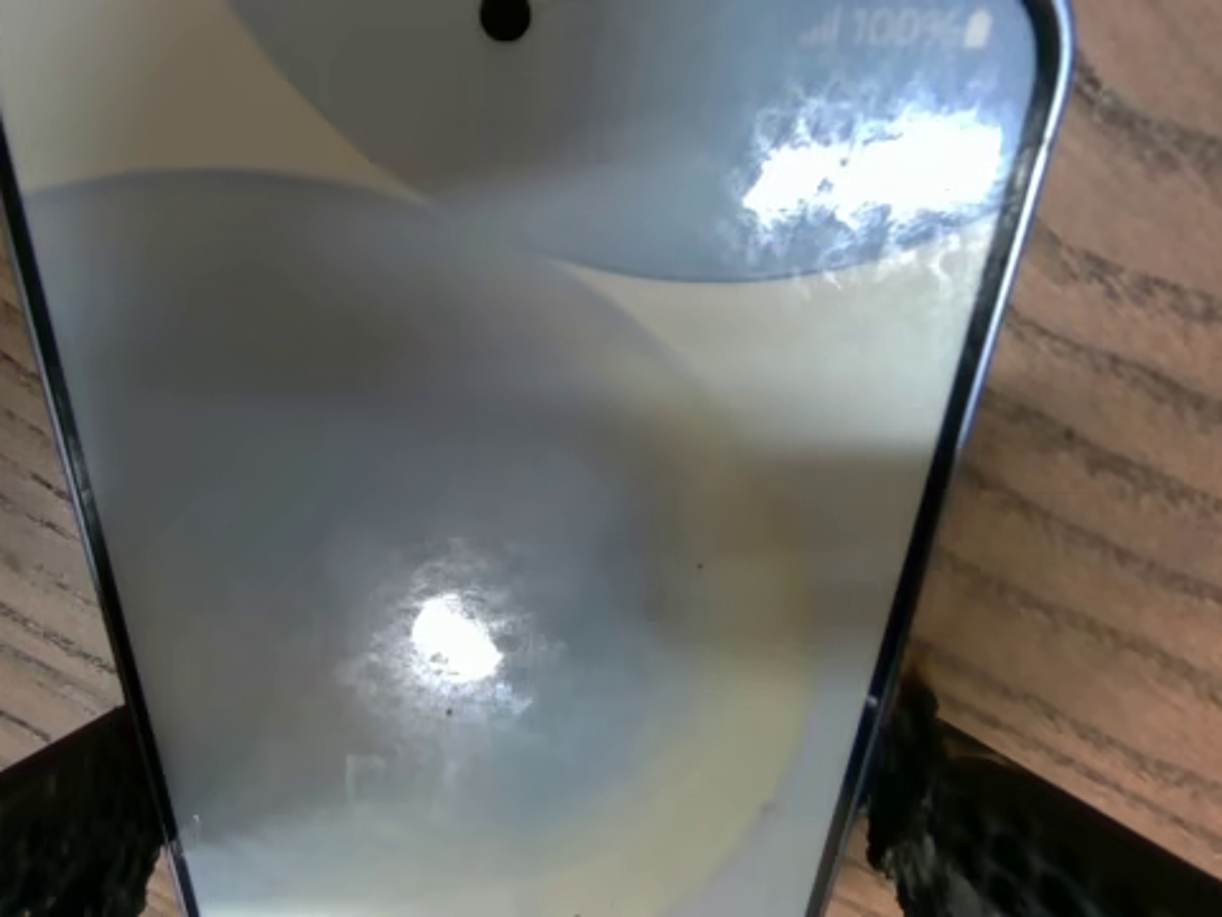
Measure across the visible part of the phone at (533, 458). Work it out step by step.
Real size ≈ 8.3 cm
Endpoints: (70, 458), (955, 458)
Apparent size = 955 - 70 = 885 px
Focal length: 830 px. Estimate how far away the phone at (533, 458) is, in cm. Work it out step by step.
Distance from the camera = focal length × real size / apparent size = 830 × 8.3 / 885 = 7.8 cm
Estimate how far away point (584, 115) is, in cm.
6.3
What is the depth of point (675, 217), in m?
0.066
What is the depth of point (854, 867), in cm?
10.4
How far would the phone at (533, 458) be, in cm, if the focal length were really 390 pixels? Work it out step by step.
Distance from the camera = focal length × real size / apparent size = 390 × 8.3 / 885 = 3.7 cm
